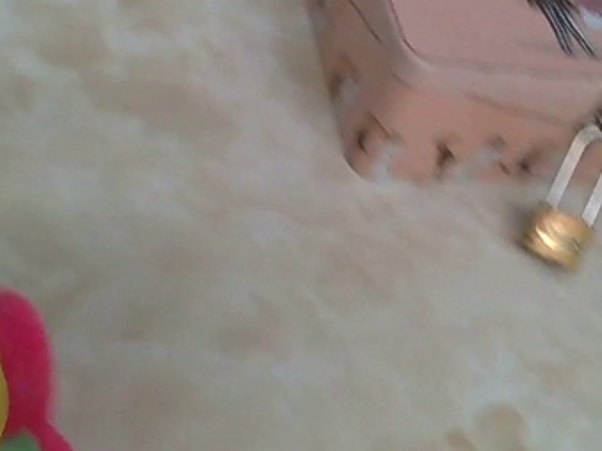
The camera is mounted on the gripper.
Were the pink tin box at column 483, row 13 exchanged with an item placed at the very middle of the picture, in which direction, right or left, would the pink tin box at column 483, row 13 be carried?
left
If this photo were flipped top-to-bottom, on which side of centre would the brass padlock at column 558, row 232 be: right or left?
right
